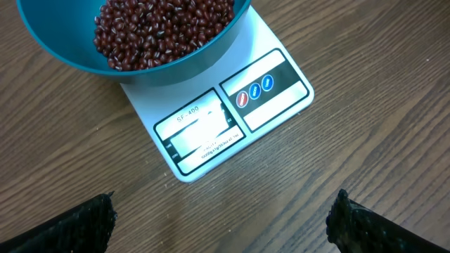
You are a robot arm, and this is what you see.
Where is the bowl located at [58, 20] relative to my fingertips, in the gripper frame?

Go 12.9 cm left, 7.0 cm up and 12.2 cm forward.

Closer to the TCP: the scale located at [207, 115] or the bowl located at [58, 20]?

Should be the scale.

